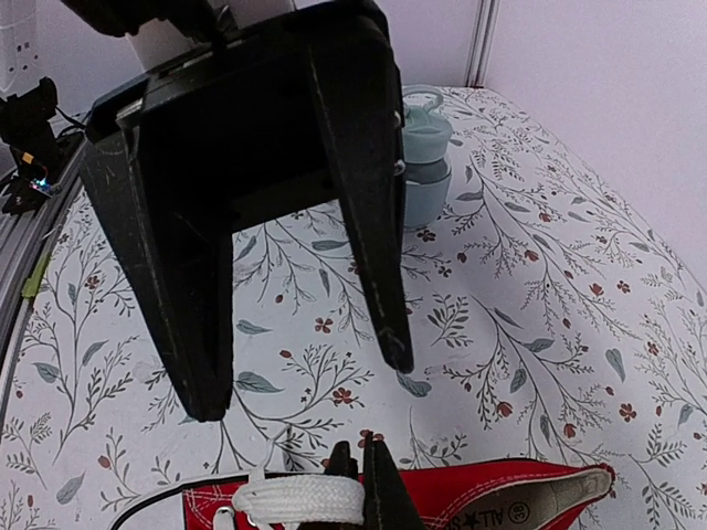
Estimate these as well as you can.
Question: Would the shoe at (497, 502) sit on the left once the photo is rotated through 180 degrees?
Answer: yes

Question: If the gripper's lateral error is its position minus the pale blue-grey bottle at (425, 155)'s, with rightward positive in the camera view, is that error negative or positive?
Answer: negative

